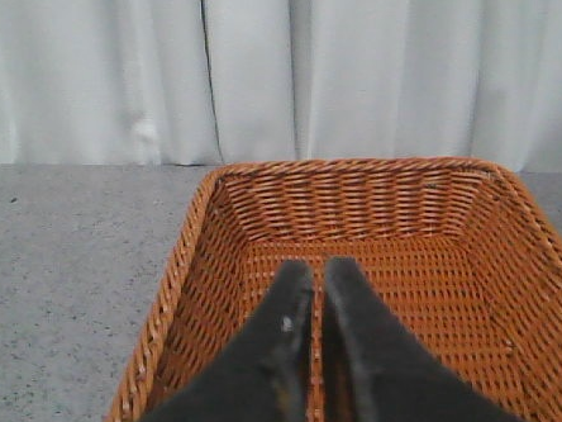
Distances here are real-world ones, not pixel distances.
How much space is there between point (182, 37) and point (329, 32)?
0.142m

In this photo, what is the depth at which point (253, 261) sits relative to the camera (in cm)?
48.1

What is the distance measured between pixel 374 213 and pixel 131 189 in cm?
25.7

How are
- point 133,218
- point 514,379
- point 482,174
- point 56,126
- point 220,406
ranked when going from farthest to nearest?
1. point 56,126
2. point 133,218
3. point 482,174
4. point 514,379
5. point 220,406

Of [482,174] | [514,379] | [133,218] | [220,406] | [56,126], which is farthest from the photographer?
[56,126]

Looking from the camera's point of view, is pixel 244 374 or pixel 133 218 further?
pixel 133 218

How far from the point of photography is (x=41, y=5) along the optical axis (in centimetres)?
60.5

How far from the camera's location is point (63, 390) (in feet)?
1.280

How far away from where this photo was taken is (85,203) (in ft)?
1.991

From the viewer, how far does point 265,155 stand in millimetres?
665

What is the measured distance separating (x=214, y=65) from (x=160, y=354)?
1.202ft

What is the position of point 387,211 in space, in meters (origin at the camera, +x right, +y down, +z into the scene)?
(0.087, 0.000, 0.506)

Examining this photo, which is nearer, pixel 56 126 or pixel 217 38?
pixel 217 38

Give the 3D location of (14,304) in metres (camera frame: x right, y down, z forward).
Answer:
(-0.189, 0.066, 0.469)

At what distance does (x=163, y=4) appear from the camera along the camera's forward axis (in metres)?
0.580

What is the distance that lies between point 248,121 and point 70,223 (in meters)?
0.197

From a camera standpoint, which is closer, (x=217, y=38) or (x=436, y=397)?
(x=436, y=397)

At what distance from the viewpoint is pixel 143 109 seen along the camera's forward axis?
651 mm

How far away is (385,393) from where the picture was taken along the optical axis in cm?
6.9

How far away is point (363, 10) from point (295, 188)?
0.641ft

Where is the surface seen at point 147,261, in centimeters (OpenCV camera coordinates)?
(-10.6, 4.0, 51.1)

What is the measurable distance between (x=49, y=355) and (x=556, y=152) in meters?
0.499

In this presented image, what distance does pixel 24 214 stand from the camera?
0.590 m
